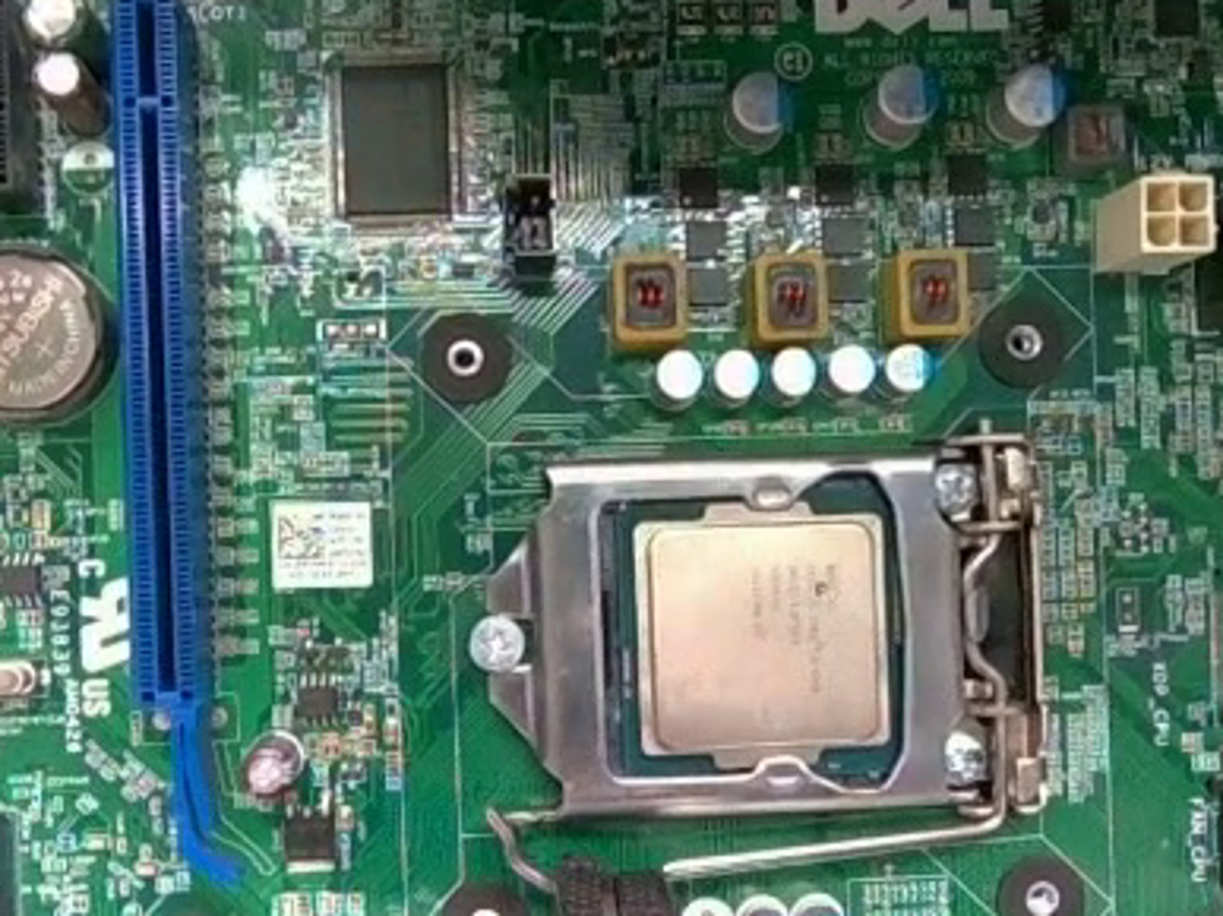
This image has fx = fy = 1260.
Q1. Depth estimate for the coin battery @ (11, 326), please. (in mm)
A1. Approx. 158 mm.

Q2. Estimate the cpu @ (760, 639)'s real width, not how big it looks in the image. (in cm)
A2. Approx. 3.2 cm.

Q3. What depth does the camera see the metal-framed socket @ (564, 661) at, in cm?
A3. Approx. 16.4 cm.

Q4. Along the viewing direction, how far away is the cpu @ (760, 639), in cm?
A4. Approx. 16.2 cm.

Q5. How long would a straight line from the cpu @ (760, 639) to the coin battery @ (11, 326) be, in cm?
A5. Approx. 10.3 cm.

